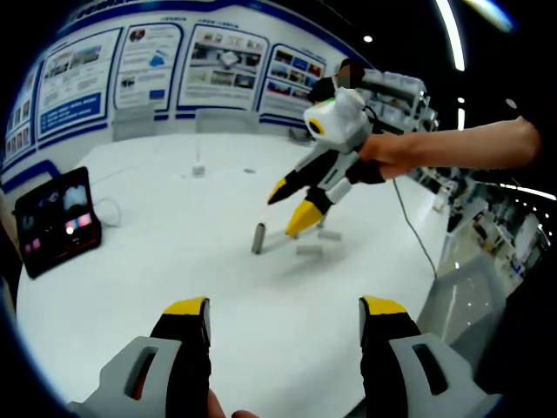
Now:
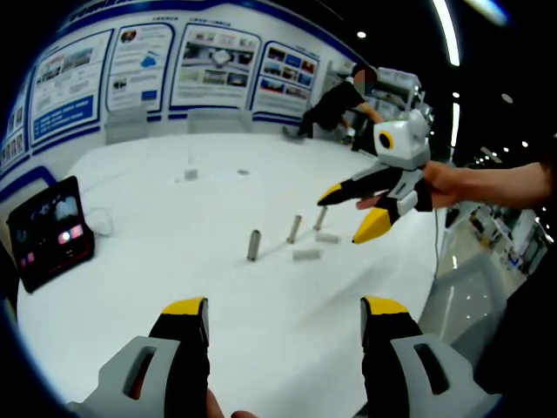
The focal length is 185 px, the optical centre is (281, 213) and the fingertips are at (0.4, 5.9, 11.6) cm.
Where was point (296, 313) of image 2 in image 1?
[298, 309]
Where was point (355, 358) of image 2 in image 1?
[354, 358]
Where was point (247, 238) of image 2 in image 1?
[252, 231]
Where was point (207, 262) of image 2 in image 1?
[212, 255]
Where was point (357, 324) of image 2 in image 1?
[356, 324]
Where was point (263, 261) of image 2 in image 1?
[267, 255]
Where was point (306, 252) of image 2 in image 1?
[310, 248]
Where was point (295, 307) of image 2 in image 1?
[297, 304]
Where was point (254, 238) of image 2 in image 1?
[259, 231]
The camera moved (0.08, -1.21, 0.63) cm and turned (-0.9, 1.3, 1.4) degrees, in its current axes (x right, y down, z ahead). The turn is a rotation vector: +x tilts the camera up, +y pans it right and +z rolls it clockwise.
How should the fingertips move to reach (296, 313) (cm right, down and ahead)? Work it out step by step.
In image 1: (298, 309)
Lens distortion: too large to triangulate
Estimated depth ≈ 22.3 cm
Right of the camera ≈ 2.0 cm
Down from the camera ≈ 13.5 cm
From the fingertips = (right, down, depth) − fingertips = (2.0, 13.5, 22.3) − (0.4, 5.9, 11.6) = (1.6, 7.6, 10.7) cm
Between the fingers? no
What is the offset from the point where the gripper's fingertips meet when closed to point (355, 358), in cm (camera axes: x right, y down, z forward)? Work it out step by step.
In image 1: (354, 358)
Lens distortion: too large to triangulate
Estimated depth ≈ 17.1 cm
Right of the camera ≈ 9.7 cm
Down from the camera ≈ 19.0 cm
From the fingertips = (right, down, depth) − fingertips = (9.7, 19.0, 17.1) − (0.4, 5.9, 11.6) = (9.3, 13.1, 5.5) cm
Between the fingers? no
